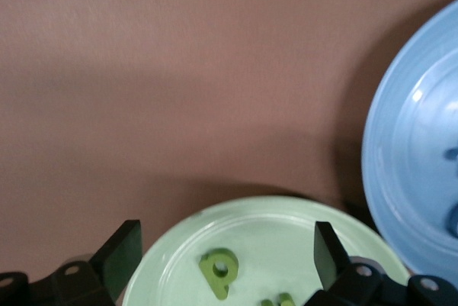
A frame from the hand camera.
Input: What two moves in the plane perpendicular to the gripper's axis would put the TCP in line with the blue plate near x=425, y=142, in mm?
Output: 127 mm to the right, then 49 mm up.
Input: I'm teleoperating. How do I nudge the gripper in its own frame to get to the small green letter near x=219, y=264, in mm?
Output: 9 mm to the left, then 39 mm down, then 41 mm forward.
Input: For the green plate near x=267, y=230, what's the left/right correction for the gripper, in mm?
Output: 25 mm to the right.
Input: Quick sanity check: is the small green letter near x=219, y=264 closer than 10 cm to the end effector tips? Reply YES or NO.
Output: YES.
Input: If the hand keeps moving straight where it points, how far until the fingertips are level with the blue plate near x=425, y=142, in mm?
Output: About 32 mm.
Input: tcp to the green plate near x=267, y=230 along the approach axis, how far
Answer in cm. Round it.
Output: About 4 cm.
